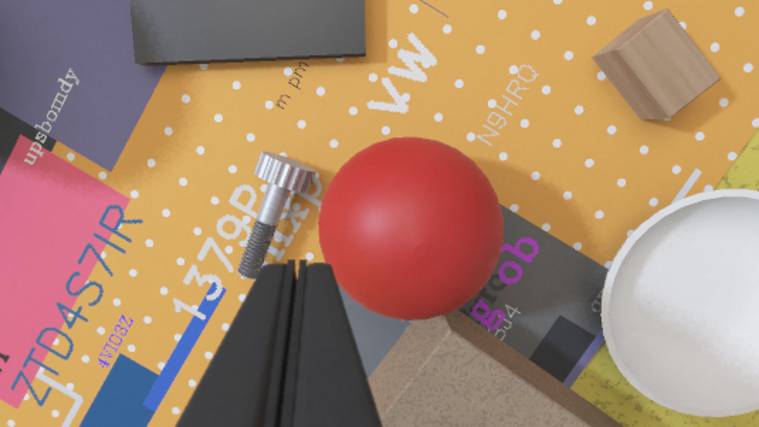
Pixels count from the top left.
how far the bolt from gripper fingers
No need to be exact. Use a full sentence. The straight-line distance between the gripper tips and the bolt is 9 cm.
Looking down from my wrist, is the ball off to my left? No
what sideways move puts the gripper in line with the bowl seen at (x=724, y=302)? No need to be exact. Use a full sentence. The sideways correction needed to align the end effector with the bowl is 18 cm right.
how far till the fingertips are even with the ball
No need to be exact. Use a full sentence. Counting only the direction the gripper points, the ball is ahead of the jaw tips by 4 cm.
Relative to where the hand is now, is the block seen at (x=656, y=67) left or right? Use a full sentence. With the gripper as reference, the block seen at (x=656, y=67) sits to the right.
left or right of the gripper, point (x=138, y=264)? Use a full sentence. Point (x=138, y=264) lies to the gripper's left.
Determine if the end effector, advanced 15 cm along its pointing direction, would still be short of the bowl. No
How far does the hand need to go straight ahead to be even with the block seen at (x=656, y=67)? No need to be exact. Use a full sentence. For the fingertips to be even with the block seen at (x=656, y=67), the arm must advance 10 cm.
